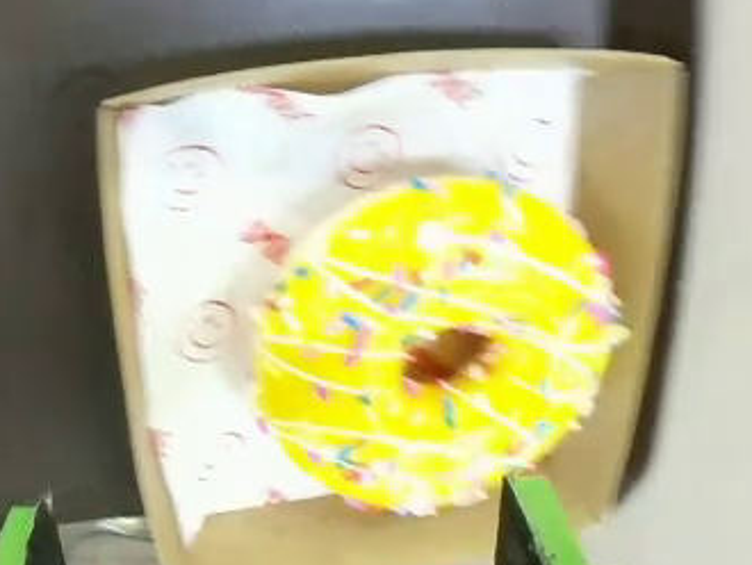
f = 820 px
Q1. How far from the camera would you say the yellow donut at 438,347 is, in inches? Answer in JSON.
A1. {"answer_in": 7.8}

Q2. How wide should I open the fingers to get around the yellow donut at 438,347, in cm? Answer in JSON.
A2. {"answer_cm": 9.1}

